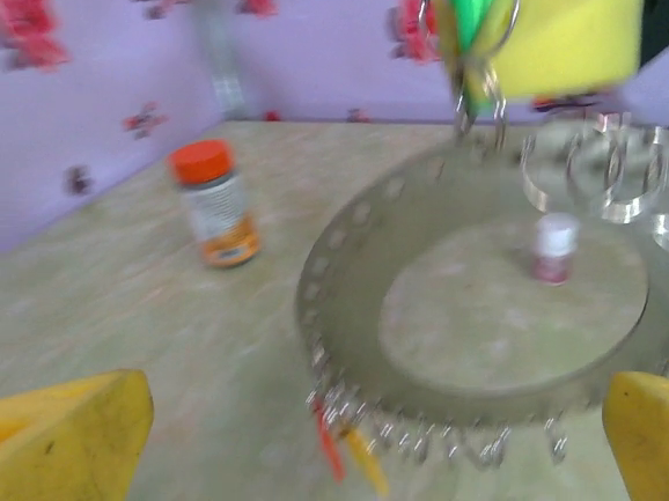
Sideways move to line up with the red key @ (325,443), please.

2.9cm to the left, more or less.

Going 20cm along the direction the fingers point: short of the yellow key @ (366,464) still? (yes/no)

No.

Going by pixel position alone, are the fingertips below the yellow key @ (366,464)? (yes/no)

No.

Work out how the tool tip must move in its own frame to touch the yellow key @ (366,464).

Go 0.5cm to the left, 16.5cm down and 8.4cm forward.

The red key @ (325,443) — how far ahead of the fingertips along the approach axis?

About 9.8cm, forward only.

